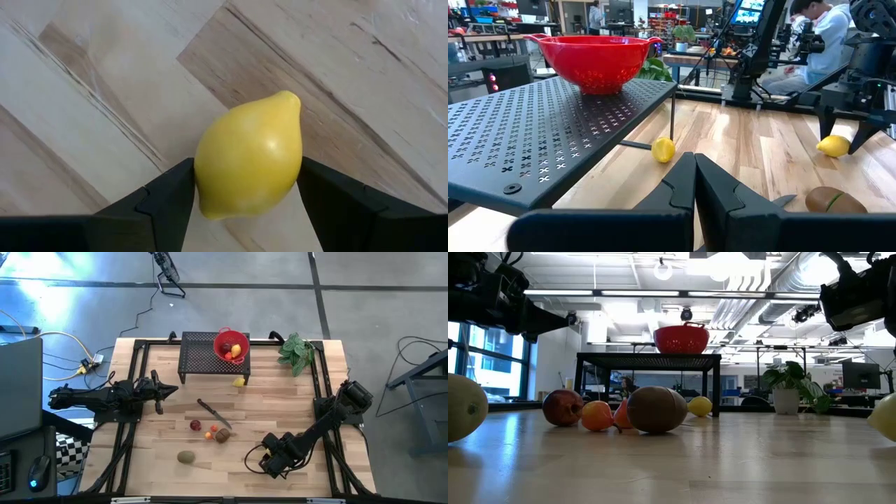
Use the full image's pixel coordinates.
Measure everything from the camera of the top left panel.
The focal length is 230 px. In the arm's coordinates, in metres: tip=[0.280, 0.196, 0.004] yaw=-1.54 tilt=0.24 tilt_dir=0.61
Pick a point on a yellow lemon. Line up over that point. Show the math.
Yellow lemon: pixel (249, 155)
Going straight down, the gripper lands at: (250, 165)
Error right in the image ≈ 0.000 m
Error up in the image ≈ 0.010 m
Image right, in the arm's axes = (cos(yaw), sin(yaw)) = (cos(-1.54), sin(-1.54)) = (0.031, -1.000)
Image up, in the arm's axes = (-sin(yaw), cos(yaw)) = (1.000, 0.031)
Move = error right × image right + error up × image up = 0.000 × (0.031, -1.000) + 0.010 × (1.000, 0.031) = (0.010, 0.000) m
Goal = tip + move = (0.280, 0.196) + (0.010, 0.000) = (0.290, 0.196) m
Length of the move = √(0.010² + 0.000²) = 0.010 m
Already lined up (within 0.02 m)? 0.010 < 0.02, so yes
